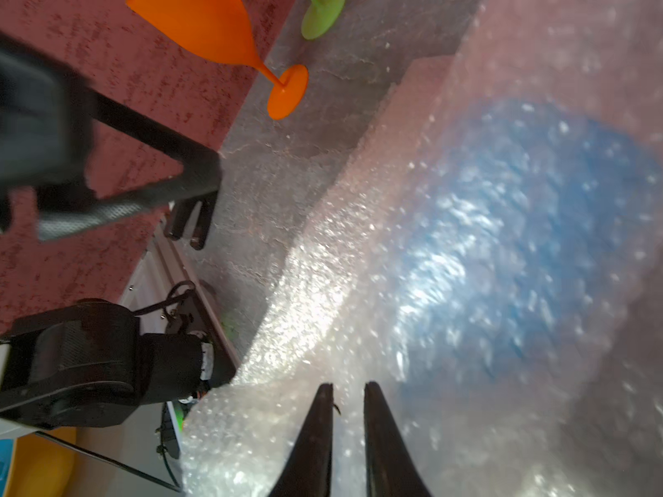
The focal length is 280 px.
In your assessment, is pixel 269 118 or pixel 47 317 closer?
pixel 47 317

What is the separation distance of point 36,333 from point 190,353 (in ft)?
0.383

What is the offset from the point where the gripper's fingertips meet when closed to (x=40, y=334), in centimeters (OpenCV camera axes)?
(-23.0, 1.3, 13.2)

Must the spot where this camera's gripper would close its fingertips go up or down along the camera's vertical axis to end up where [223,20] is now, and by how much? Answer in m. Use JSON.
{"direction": "up", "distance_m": 0.257}

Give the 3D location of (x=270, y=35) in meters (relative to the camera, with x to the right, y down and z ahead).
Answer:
(-0.105, -0.348, 0.487)

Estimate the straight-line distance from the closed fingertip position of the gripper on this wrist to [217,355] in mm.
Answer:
264

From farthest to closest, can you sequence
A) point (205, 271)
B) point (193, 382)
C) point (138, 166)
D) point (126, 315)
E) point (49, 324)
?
point (138, 166) > point (205, 271) > point (193, 382) > point (126, 315) > point (49, 324)

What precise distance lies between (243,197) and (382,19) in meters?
0.252

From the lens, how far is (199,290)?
0.389 meters

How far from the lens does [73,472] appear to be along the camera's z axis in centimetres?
47.2

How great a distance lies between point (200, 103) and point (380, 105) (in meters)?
0.368

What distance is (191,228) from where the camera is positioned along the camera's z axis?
41.7cm

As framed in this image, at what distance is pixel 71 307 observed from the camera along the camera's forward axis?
24.0 cm

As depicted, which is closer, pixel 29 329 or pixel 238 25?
pixel 29 329

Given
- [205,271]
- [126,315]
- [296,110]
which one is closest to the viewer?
[126,315]

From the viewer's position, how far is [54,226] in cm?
12.2

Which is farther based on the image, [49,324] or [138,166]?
[138,166]

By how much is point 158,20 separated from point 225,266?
9.42 inches

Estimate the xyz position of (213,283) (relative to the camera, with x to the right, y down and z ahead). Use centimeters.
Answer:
(-15.3, 4.2, 37.2)

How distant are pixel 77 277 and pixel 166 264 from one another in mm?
169

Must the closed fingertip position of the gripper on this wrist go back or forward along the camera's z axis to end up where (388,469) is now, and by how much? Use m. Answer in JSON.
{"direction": "back", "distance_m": 0.035}

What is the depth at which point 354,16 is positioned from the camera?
32.1cm

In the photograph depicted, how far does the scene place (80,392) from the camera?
0.696 feet

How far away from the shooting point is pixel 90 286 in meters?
0.521

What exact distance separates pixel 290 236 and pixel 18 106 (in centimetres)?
25.3

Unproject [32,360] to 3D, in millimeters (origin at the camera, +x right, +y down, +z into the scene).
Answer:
(-223, 78, 220)

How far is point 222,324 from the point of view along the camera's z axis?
337 mm
